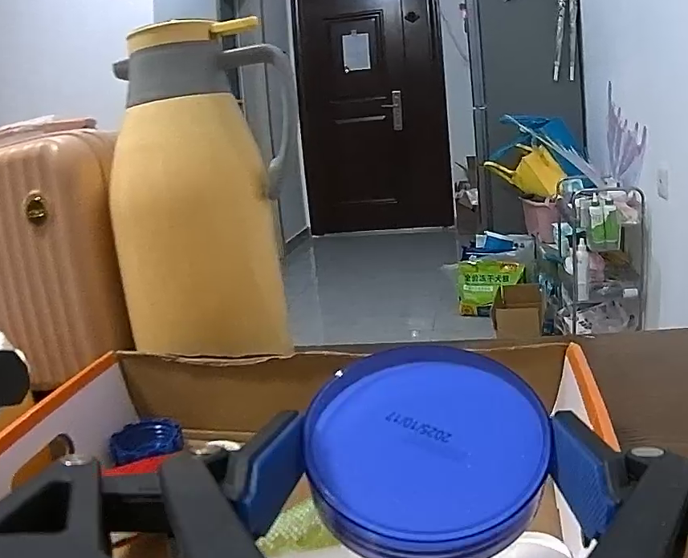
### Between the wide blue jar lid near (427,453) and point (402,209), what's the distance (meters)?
About 4.62 m.

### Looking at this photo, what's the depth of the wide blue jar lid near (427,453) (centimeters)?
Around 13 cm.

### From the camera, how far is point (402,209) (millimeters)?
Roughly 4689 mm.

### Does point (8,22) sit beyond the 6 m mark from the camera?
No

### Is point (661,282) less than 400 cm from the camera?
Yes

